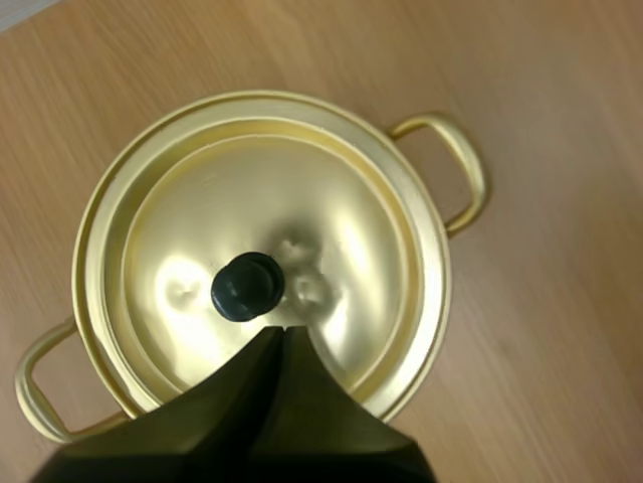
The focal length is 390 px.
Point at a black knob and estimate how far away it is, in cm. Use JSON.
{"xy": [248, 287], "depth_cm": 14.6}
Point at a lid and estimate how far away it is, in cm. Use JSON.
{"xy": [332, 201], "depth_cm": 17.5}
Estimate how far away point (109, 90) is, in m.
0.241
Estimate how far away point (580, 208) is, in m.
0.237
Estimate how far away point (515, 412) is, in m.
0.240
